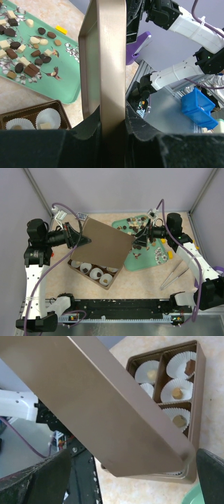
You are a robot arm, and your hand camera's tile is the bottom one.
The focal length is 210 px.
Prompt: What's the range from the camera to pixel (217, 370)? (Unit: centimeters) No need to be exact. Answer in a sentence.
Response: That's 46 cm.

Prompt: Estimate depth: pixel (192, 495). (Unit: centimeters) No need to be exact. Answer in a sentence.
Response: It's about 36 cm away.

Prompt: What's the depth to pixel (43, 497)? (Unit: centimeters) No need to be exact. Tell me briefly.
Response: Around 11 cm.

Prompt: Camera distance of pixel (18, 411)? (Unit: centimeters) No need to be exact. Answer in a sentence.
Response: Pixel (18, 411) sits about 55 cm away.

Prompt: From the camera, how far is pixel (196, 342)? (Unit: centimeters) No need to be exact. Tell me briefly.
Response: Depth: 46 cm.

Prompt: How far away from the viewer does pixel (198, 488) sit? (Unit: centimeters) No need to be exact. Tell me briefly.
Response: 36 cm from the camera.

